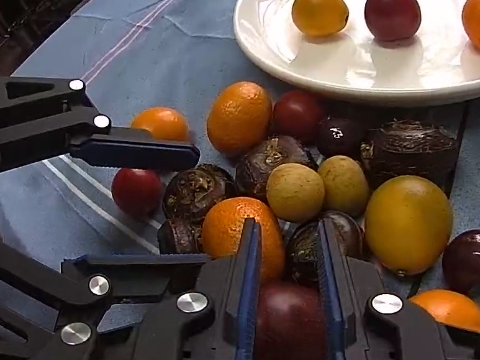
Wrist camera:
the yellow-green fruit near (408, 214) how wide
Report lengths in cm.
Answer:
My estimate is 3.7 centimetres.
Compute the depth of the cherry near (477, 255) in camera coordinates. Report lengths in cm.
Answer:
About 12.9 centimetres.
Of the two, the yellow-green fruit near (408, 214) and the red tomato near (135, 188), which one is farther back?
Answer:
That's the red tomato.
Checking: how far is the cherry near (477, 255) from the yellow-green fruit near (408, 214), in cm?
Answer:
Close to 3.3 centimetres.
